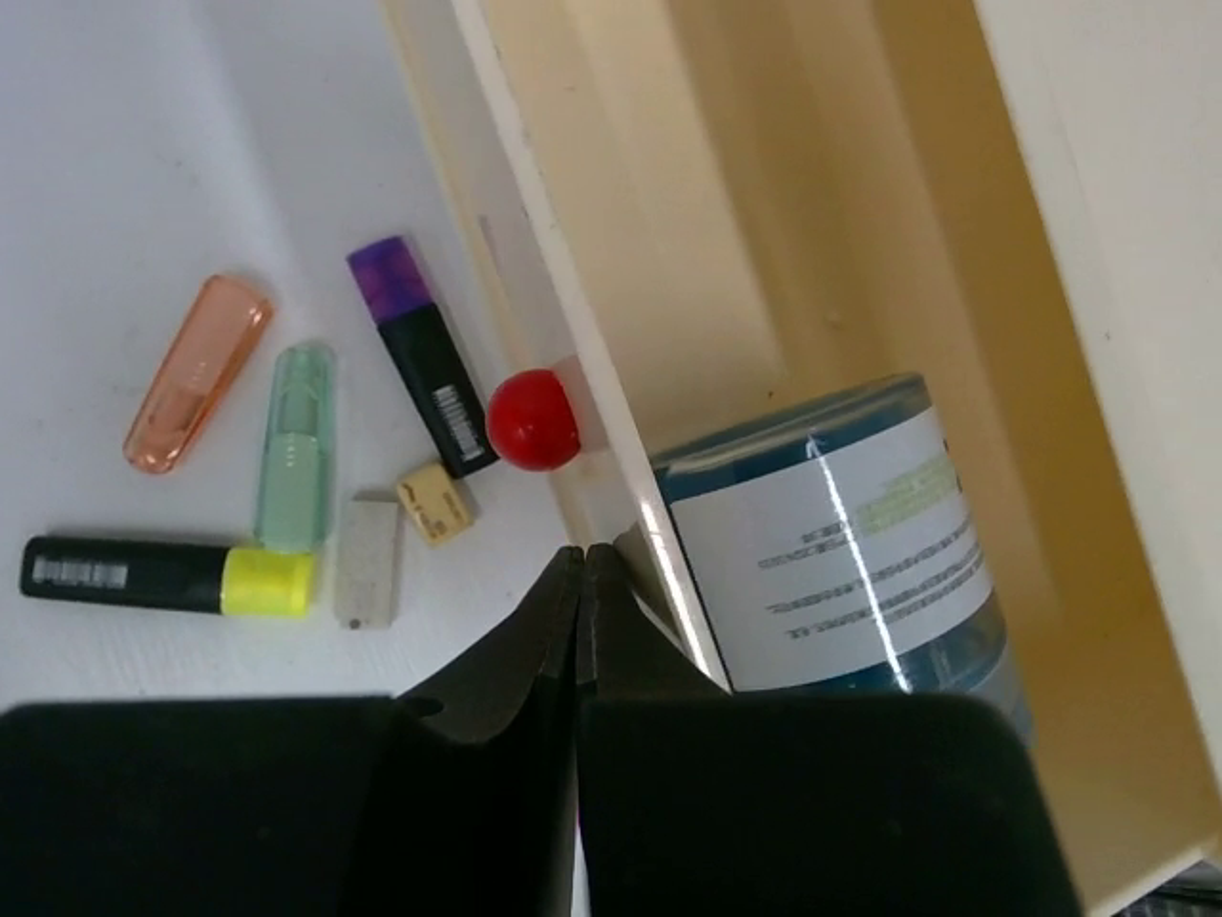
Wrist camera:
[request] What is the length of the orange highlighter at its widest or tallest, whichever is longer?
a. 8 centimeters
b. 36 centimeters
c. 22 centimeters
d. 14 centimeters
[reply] a. 8 centimeters
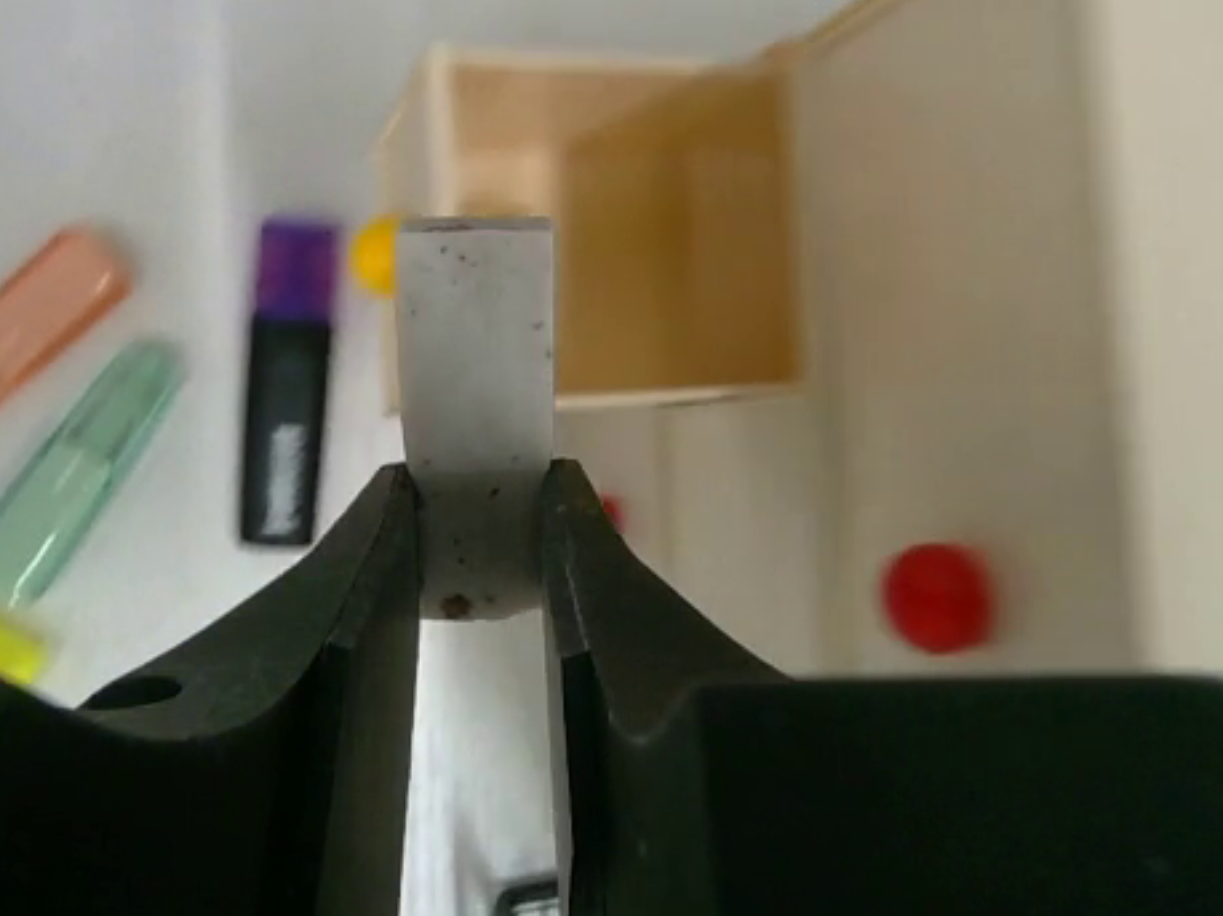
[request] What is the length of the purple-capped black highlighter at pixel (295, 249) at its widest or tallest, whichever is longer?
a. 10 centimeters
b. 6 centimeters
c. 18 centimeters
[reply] a. 10 centimeters
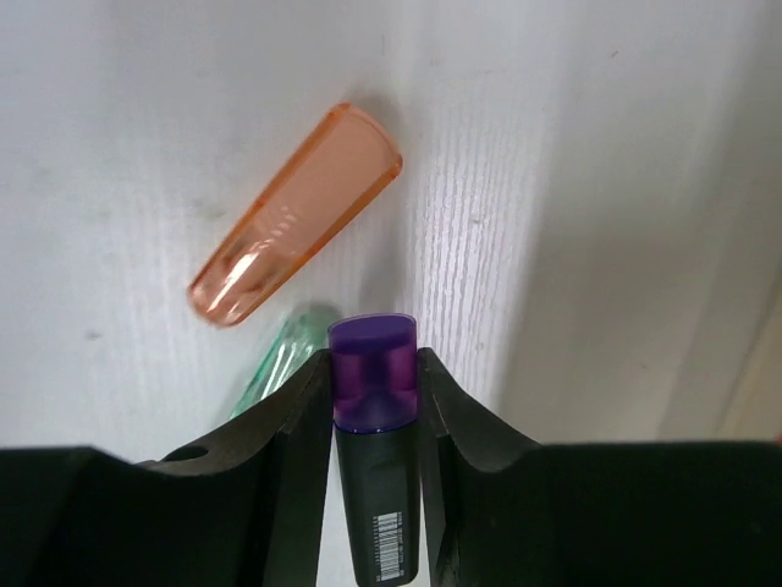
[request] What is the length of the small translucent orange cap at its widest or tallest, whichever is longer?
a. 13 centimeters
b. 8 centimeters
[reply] b. 8 centimeters
